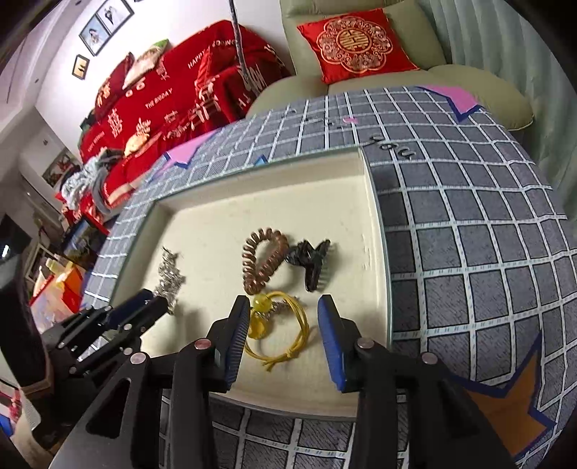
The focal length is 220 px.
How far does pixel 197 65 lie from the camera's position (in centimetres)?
102.6

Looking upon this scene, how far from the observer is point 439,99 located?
24.6 cm

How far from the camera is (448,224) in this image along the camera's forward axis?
147mm

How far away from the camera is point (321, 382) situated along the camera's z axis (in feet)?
0.412

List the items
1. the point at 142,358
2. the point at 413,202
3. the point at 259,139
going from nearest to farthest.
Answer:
the point at 142,358 → the point at 413,202 → the point at 259,139

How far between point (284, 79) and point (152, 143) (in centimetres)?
88.6

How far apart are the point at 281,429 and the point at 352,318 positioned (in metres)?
0.095

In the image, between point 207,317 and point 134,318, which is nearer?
point 134,318

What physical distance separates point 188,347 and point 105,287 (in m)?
0.352

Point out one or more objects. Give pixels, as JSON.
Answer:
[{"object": "yellow cord", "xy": [285, 332]}, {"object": "coil tie", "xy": [263, 260]}]

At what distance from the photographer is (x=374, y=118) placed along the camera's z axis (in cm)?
26.1

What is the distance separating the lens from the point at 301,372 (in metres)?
0.134

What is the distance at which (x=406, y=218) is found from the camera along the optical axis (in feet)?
0.547

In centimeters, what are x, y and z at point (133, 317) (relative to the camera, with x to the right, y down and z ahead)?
(-12.1, 5.7, 14.4)

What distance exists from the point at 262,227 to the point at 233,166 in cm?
15.1

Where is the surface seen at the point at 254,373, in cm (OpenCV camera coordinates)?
(-2.0, 9.3, 14.3)

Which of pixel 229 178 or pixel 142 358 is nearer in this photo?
pixel 142 358

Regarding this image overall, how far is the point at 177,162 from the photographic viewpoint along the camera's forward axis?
435 millimetres
